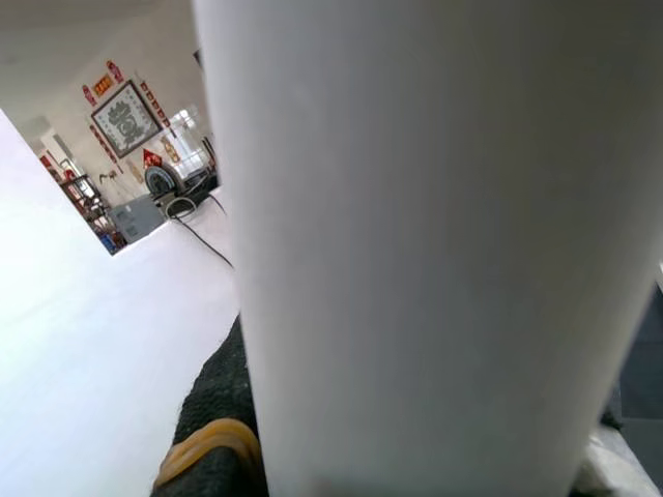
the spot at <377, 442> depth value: 0.056 metres
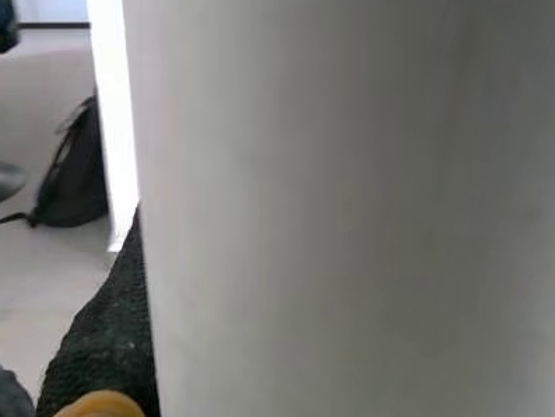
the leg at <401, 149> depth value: 0.046 metres
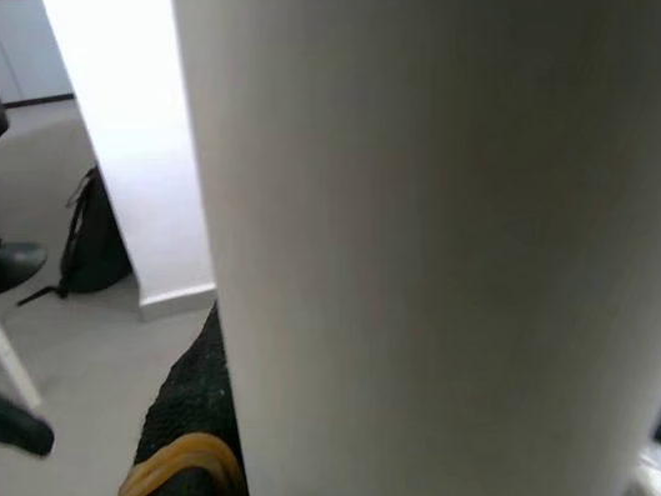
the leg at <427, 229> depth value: 0.044 metres
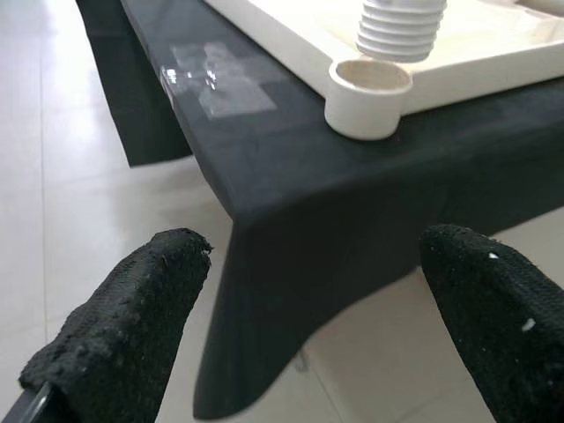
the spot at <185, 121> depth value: 0.259 metres
